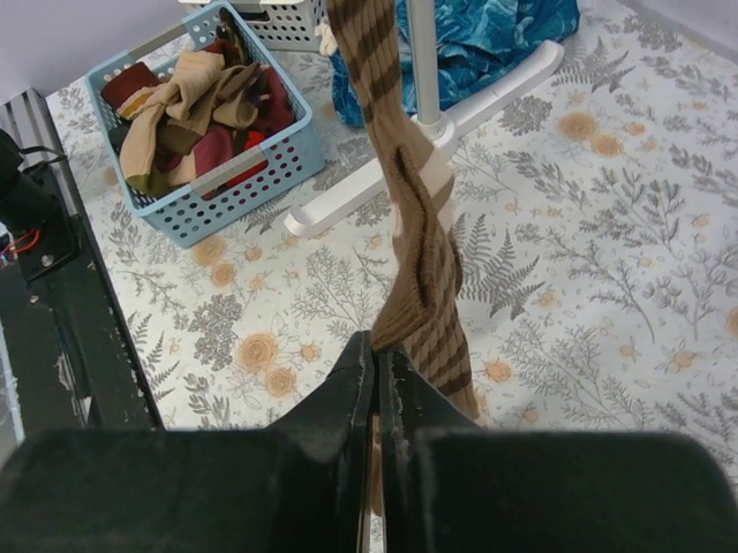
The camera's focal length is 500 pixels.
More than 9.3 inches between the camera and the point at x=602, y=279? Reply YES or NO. YES.
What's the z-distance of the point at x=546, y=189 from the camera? 19.7 inches.
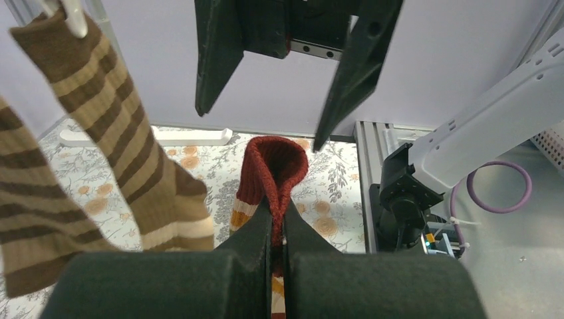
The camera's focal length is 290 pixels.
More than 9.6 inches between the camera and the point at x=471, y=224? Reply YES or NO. YES.
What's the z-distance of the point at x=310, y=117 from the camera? 27.7 inches.
